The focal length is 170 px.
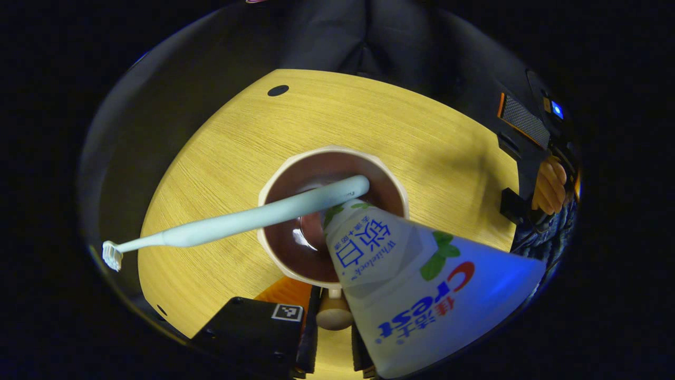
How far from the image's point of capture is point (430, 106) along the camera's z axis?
23.4 centimetres

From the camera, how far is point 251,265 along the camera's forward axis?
0.540 feet

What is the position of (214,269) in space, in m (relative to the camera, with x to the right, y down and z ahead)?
(-0.170, 0.122, 0.161)

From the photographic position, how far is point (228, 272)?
16.1 cm

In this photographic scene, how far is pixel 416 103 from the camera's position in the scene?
0.234 meters

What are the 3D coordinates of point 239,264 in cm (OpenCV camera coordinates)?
(-12.1, 10.2, 16.4)

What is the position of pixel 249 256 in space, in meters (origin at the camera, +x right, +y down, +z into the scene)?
(-0.106, 0.089, 0.167)

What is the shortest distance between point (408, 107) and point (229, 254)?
368 mm

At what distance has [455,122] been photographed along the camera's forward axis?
22.5cm

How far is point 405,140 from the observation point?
213mm

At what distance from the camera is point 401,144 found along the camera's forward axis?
21.0 cm

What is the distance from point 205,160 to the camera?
195 mm

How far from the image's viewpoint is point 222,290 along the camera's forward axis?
15.4 cm
